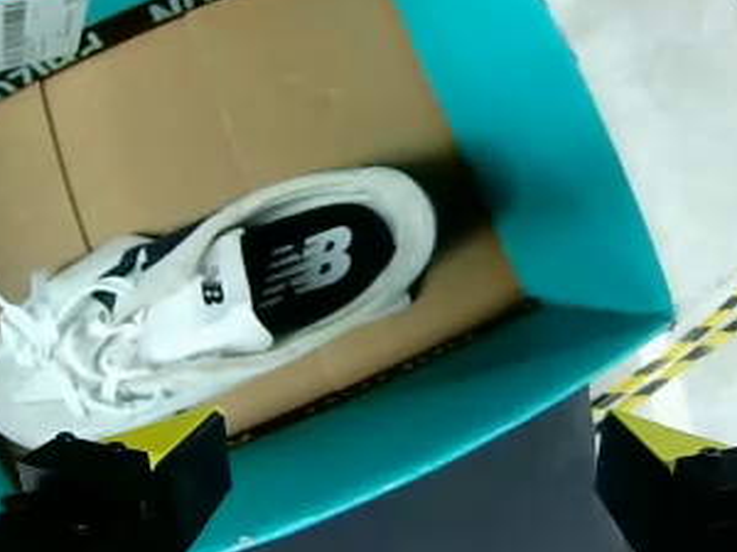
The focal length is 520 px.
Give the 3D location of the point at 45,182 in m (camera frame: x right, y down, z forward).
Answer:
(-0.222, -0.058, 0.301)

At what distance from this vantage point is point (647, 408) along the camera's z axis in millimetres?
1224

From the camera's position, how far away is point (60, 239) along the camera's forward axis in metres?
0.304

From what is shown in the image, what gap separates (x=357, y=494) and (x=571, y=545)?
0.924 feet

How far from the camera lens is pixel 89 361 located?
0.228m

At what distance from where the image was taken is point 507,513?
1.146ft

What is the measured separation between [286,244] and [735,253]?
1.508m

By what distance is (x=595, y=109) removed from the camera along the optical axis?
189 millimetres

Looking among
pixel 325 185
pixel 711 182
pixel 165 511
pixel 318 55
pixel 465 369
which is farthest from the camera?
pixel 711 182

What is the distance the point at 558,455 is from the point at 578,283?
0.533 ft

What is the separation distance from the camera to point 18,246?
11.73 inches

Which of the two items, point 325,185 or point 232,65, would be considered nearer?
point 325,185

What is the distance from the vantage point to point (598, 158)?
202mm

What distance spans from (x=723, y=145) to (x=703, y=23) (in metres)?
0.419

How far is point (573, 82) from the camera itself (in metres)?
0.193

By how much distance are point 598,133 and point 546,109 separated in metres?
0.036

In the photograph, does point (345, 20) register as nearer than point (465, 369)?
No

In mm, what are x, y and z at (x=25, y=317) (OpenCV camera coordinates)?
(-172, 24, 220)

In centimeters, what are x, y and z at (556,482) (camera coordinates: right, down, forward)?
(13.8, 15.9, 35.5)

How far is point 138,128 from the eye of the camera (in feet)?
1.022

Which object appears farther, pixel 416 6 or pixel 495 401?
pixel 416 6

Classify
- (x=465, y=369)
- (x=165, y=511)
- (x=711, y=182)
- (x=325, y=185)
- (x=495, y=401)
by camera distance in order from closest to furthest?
(x=165, y=511) < (x=495, y=401) < (x=325, y=185) < (x=465, y=369) < (x=711, y=182)

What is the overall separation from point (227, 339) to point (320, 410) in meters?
0.121
